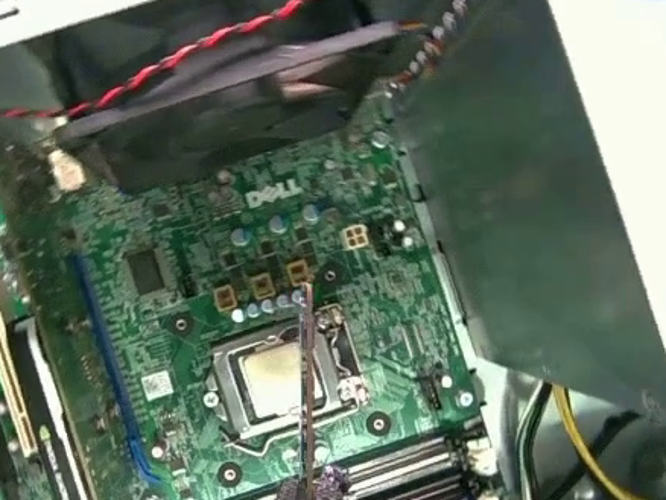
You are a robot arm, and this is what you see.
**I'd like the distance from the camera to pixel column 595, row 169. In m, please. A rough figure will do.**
0.17 meters

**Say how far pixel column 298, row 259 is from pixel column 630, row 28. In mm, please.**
166 millimeters

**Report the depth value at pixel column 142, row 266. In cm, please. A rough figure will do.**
28 centimeters

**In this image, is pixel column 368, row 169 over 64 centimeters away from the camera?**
no

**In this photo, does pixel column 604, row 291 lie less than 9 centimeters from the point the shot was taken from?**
no

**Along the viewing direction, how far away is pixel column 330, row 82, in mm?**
198 millimeters

